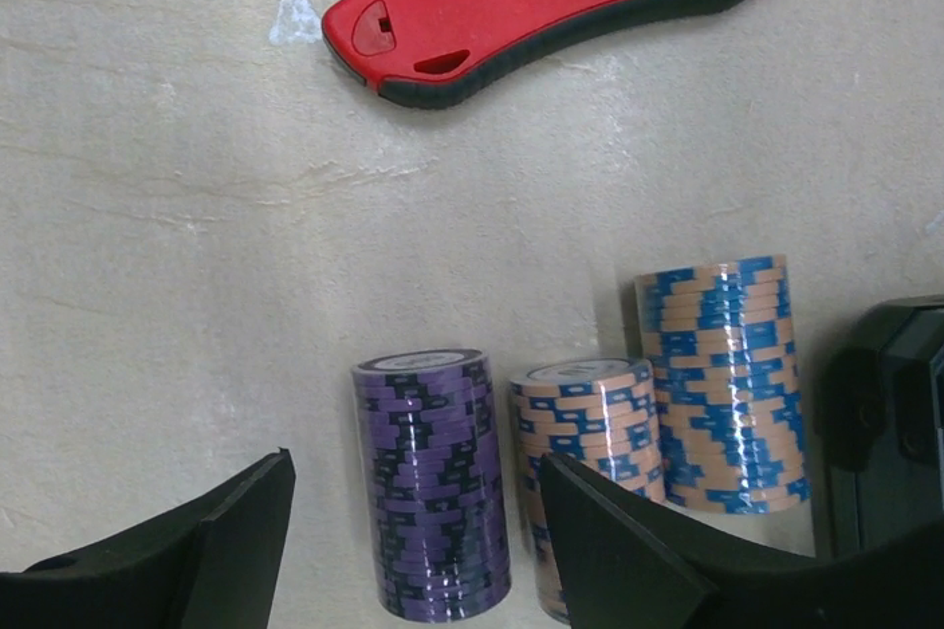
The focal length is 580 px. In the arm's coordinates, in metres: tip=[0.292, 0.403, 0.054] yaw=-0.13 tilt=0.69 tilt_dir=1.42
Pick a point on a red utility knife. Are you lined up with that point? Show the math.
Red utility knife: at (425, 39)
Going straight down, the gripper lands at: (416, 453)
Offset right in the image ≈ 0.004 m
Offset up in the image ≈ 0.111 m
Image right, in the arm's axes = (cos(yaw), sin(yaw)) = (cos(-0.13), sin(-0.13)) = (0.992, -0.130)
Image up, in the arm's axes = (-sin(yaw), cos(yaw)) = (0.130, 0.992)
Move = offset right · image right + offset up · image up = 0.004 · (0.992, -0.130) + 0.111 · (0.130, 0.992) = (0.018, 0.110) m
Target = tip + move = (0.292, 0.403) + (0.018, 0.110) = (0.310, 0.513) m
Length of the move = √(0.018² + 0.110²) = 0.111 m
Lined up (within 0.02 m)? 0.111 ≥ 0.02, so no
